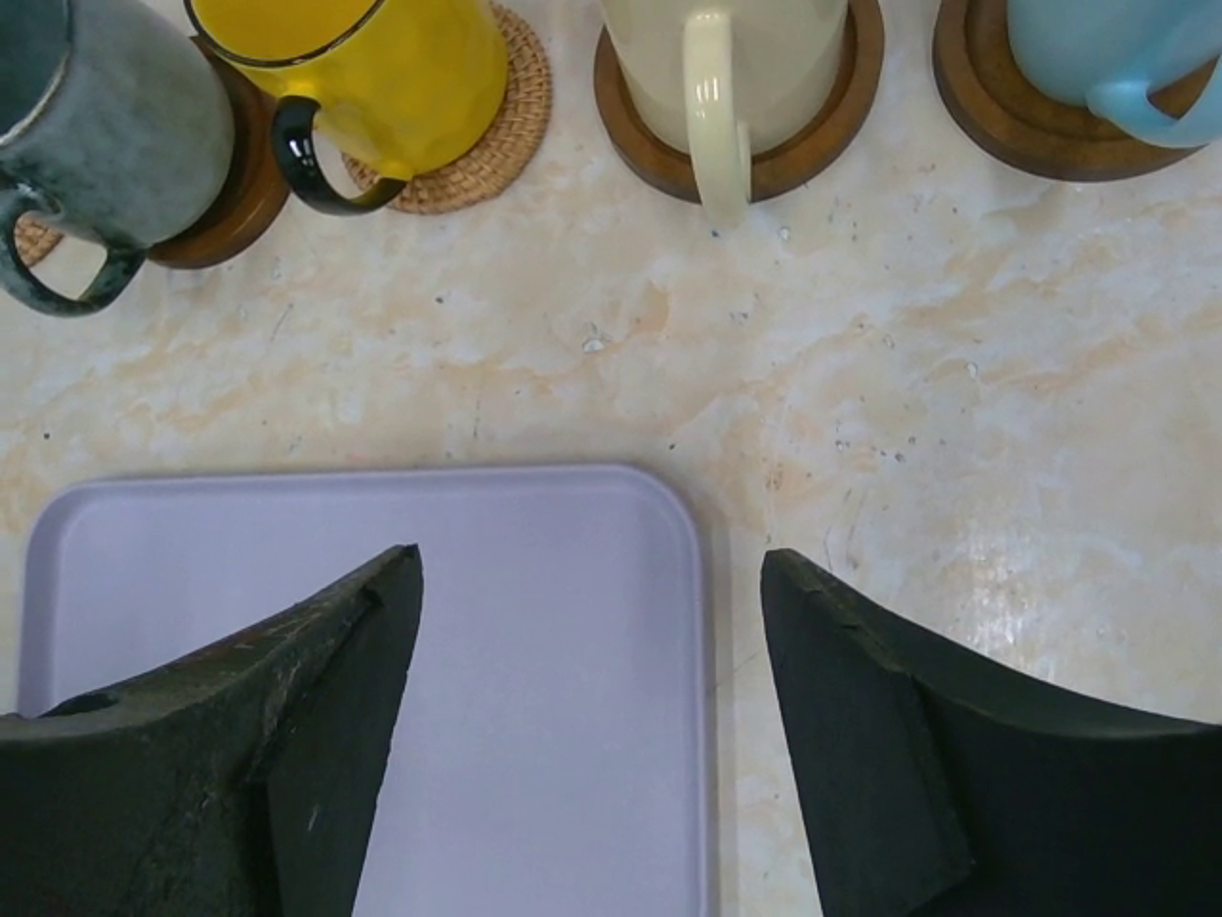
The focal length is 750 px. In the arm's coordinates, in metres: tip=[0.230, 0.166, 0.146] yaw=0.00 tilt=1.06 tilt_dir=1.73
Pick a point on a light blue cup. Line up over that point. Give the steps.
Light blue cup: pixel (1096, 56)
Going straight down, the gripper lands at: (690, 576)
Gap right in the image ≈ 0.131 m
Gap up in the image ≈ 0.153 m
Image right, in the arm's axes = (cos(yaw), sin(yaw)) = (cos(0.00), sin(0.00)) = (1.000, 0.000)
Image up, in the arm's axes = (-sin(yaw), cos(yaw)) = (0.000, 1.000)
Move = gap right * image right + gap up * image up = 0.131 * (1.000, 0.000) + 0.153 * (0.000, 1.000) = (0.131, 0.153) m
New position = tip + move = (0.230, 0.166) + (0.131, 0.153) = (0.361, 0.319) m
Distance to move = sqrt(0.131^2 + 0.153^2) = 0.201 m
Lined up before the move (within 0.02 m)? 0.201 >= 0.02, so no
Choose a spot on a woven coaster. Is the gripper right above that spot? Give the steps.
Woven coaster: pixel (472, 180)
Going straight down, the gripper lands at: (690, 576)
Gap right in the image ≈ -0.087 m
Gap up in the image ≈ 0.162 m
Image right, in the arm's axes = (cos(yaw), sin(yaw)) = (cos(0.00), sin(0.00)) = (1.000, 0.000)
Image up, in the arm's axes = (-sin(yaw), cos(yaw)) = (0.000, 1.000)
Move = gap right * image right + gap up * image up = -0.087 * (1.000, 0.000) + 0.162 * (0.000, 1.000) = (-0.087, 0.162) m
New position = tip + move = (0.230, 0.166) + (-0.087, 0.162) = (0.143, 0.328) m
Distance to move = sqrt((-0.087)^2 + 0.162^2) = 0.184 m
Lined up (within 0.02 m)? 0.184 >= 0.02, so no
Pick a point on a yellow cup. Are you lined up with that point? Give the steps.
Yellow cup: pixel (401, 81)
Going straight down, the gripper lands at: (690, 576)
Gap right in the image ≈ -0.085 m
Gap up in the image ≈ 0.165 m
Image right, in the arm's axes = (cos(yaw), sin(yaw)) = (cos(0.00), sin(0.00)) = (1.000, 0.000)
Image up, in the arm's axes = (-sin(yaw), cos(yaw)) = (0.000, 1.000)
Move = gap right * image right + gap up * image up = -0.085 * (1.000, 0.000) + 0.165 * (0.000, 1.000) = (-0.085, 0.165) m
New position = tip + move = (0.230, 0.166) + (-0.085, 0.165) = (0.145, 0.331) m
Distance to move = sqrt((-0.085)^2 + 0.165^2) = 0.186 m
Lined up (within 0.02 m)? 0.186 >= 0.02, so no
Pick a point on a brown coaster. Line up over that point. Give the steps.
Brown coaster: pixel (1037, 134)
Going straight down, the gripper lands at: (690, 576)
Gap right in the image ≈ 0.124 m
Gap up in the image ≈ 0.150 m
Image right, in the arm's axes = (cos(yaw), sin(yaw)) = (cos(0.00), sin(0.00)) = (1.000, 0.000)
Image up, in the arm's axes = (-sin(yaw), cos(yaw)) = (0.000, 1.000)
Move = gap right * image right + gap up * image up = 0.124 * (1.000, 0.000) + 0.150 * (0.000, 1.000) = (0.124, 0.150) m
New position = tip + move = (0.230, 0.166) + (0.124, 0.150) = (0.354, 0.316) m
Distance to move = sqrt(0.124^2 + 0.150^2) = 0.195 m
Lined up before the move (within 0.02 m)? 0.195 >= 0.02, so no
